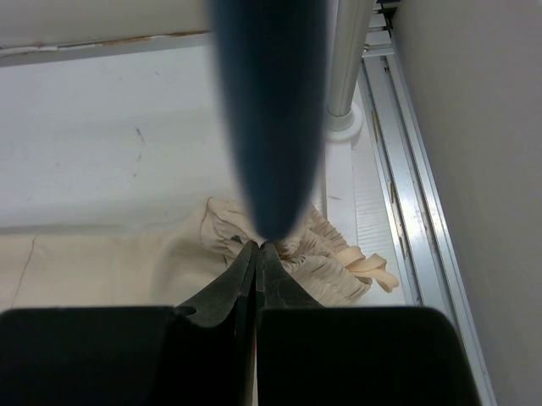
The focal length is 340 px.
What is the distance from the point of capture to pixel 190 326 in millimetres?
41

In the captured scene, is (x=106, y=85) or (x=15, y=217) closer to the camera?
(x=15, y=217)

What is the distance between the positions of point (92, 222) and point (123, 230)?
3.6 centimetres

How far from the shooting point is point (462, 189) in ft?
1.16

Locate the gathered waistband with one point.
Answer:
[335, 270]

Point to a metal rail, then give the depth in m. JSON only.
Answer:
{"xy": [407, 169], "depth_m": 0.382}

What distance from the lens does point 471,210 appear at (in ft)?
1.13

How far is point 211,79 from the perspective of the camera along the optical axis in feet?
1.33

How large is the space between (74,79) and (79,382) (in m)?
0.48

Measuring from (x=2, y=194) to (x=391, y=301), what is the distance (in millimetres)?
430

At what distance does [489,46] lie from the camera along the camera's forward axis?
11.88 inches

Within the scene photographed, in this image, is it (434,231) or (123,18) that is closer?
(434,231)

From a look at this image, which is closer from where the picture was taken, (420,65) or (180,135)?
(180,135)

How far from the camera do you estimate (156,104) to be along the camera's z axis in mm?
397

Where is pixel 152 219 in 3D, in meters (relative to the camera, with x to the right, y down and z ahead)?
(-0.127, 0.015, 0.352)

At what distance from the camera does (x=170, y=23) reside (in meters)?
0.44

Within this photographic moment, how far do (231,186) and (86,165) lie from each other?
168 mm

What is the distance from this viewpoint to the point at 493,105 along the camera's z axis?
30.5 centimetres

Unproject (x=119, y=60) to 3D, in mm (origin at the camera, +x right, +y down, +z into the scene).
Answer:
(-193, -184, 419)

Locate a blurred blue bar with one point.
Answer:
[271,110]
